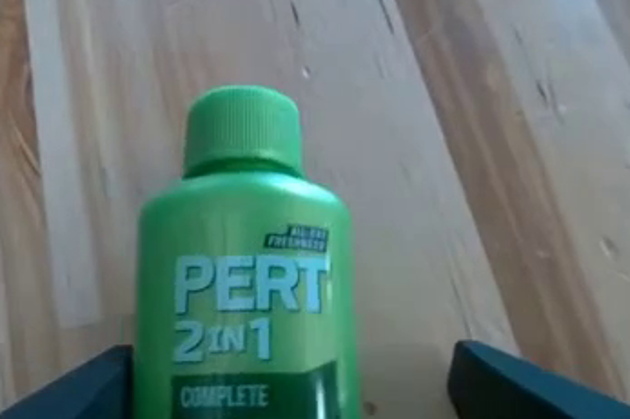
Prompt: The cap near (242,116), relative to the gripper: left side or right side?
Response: Left.

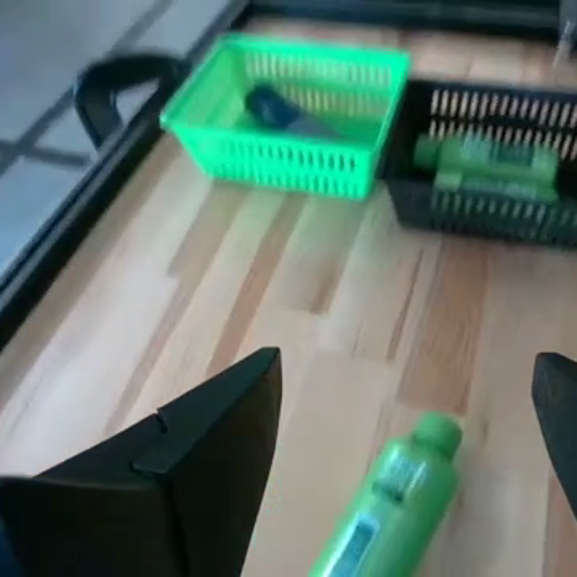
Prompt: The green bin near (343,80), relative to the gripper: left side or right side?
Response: Left.

